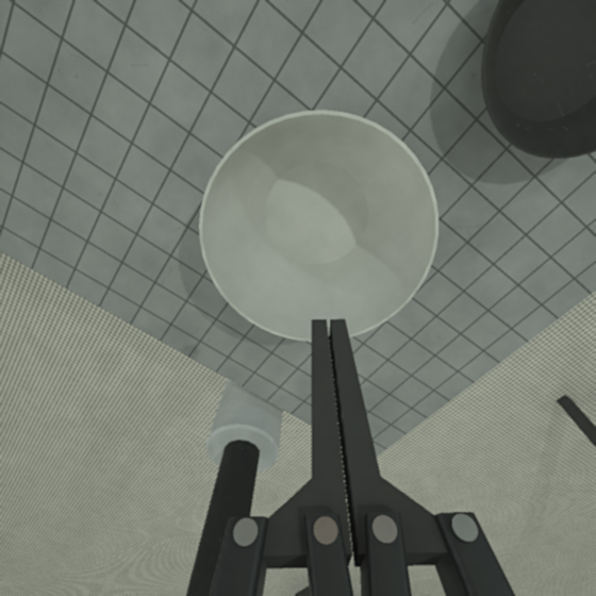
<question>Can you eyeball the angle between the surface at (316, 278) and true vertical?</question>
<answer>34°</answer>
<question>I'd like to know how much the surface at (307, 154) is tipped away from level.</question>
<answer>55°</answer>
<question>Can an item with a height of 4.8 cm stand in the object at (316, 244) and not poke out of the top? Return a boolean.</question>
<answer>True</answer>
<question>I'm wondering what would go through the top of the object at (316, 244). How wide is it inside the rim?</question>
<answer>15.7 cm</answer>
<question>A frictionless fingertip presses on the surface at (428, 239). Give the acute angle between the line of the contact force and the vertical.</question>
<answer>79°</answer>
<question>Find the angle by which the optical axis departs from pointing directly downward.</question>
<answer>28°</answer>
